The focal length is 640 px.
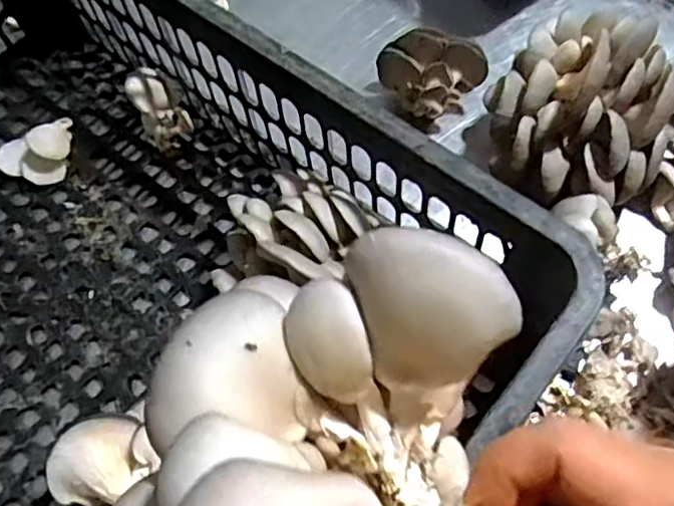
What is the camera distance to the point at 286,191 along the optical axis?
1.500ft

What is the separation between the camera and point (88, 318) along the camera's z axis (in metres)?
0.531

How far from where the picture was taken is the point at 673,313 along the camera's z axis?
1.569ft

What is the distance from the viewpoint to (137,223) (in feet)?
1.868

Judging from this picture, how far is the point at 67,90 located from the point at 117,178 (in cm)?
12.1

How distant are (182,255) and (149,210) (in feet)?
0.192

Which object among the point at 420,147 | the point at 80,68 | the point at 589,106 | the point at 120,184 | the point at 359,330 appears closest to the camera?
the point at 359,330

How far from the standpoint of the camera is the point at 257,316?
0.669 ft

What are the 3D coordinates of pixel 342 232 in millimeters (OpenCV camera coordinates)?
(4, -14, 435)

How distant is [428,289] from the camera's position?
0.182 m

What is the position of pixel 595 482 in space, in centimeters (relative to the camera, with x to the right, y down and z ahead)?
(7.1, 6.3, 17.2)

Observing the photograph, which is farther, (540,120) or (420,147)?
(540,120)

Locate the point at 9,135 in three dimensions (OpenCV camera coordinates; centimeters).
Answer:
(-30.8, -11.1, 62.5)

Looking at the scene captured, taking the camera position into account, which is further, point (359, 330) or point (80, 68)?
point (80, 68)

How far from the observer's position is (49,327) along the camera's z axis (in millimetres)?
530

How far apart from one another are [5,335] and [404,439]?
434 millimetres

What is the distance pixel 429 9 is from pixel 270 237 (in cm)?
40.2

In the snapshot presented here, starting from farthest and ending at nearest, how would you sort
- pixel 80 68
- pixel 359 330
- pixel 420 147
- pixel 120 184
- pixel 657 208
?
1. pixel 80 68
2. pixel 120 184
3. pixel 657 208
4. pixel 420 147
5. pixel 359 330

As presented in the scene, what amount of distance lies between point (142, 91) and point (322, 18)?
19.7 cm

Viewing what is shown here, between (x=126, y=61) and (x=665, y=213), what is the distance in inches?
20.28

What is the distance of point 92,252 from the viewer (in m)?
0.558

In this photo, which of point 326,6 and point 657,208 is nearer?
point 657,208

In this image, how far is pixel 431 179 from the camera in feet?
1.276
